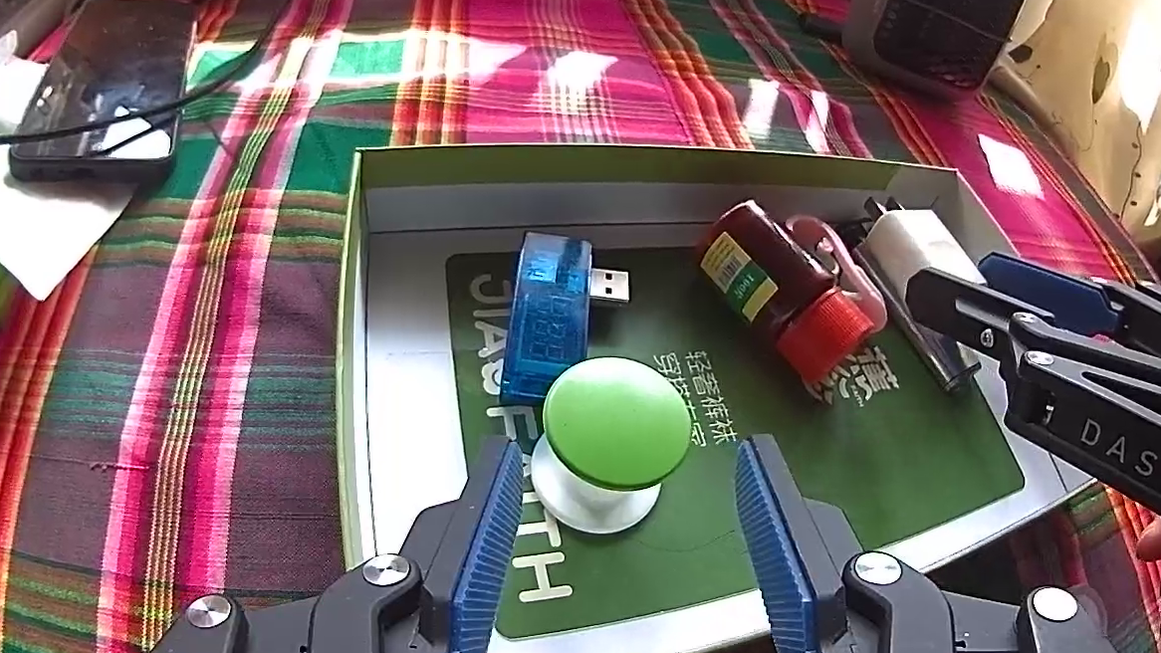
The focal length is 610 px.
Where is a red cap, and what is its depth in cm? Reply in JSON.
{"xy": [833, 324], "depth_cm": 17.4}
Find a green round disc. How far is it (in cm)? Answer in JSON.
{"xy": [617, 423], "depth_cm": 13.3}
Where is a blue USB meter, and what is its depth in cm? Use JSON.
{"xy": [552, 275], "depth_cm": 17.6}
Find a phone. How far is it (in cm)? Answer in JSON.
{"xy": [119, 64], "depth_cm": 19.6}
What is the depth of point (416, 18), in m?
0.292
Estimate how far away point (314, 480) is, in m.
0.138
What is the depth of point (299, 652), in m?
0.063
